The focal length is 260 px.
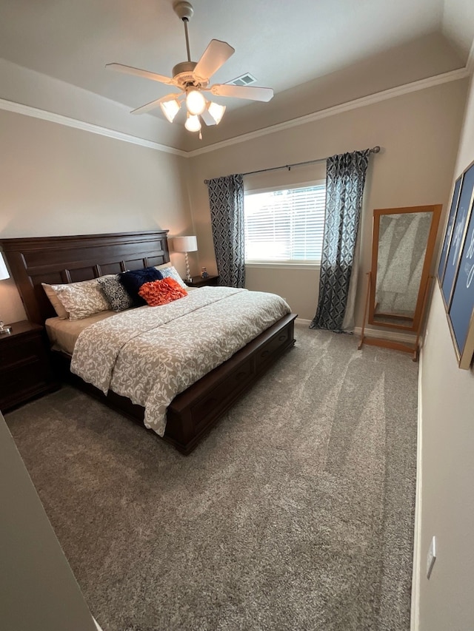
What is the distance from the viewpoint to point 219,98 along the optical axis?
3.14 meters

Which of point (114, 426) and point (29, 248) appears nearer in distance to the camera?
point (114, 426)

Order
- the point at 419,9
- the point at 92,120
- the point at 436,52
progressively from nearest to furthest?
1. the point at 419,9
2. the point at 436,52
3. the point at 92,120

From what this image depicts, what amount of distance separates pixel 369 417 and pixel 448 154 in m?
2.66

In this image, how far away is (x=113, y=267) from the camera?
3.29 meters

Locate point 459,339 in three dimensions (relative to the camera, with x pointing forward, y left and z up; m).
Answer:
(0.96, -0.83, -0.09)

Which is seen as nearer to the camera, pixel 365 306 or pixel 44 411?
pixel 44 411

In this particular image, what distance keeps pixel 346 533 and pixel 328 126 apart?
3.81m

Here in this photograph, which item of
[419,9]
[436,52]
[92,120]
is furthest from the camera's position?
[92,120]

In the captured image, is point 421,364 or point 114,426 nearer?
point 114,426

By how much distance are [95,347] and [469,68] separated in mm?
3995

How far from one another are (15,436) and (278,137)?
168 inches

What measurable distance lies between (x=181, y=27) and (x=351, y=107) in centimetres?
191

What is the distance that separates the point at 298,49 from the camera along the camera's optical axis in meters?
2.34

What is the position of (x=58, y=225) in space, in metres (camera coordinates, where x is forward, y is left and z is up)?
(2.86, 1.99, 1.01)

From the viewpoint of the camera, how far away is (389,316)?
3.02 meters

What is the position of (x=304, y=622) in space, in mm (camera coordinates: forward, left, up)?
(1009, -264, -1211)

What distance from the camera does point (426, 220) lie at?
2574mm

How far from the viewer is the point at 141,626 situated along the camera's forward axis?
1024 millimetres

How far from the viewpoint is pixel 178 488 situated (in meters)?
1.56

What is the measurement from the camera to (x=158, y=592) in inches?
43.9

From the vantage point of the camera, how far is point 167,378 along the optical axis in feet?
5.44

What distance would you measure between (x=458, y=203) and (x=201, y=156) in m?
3.61
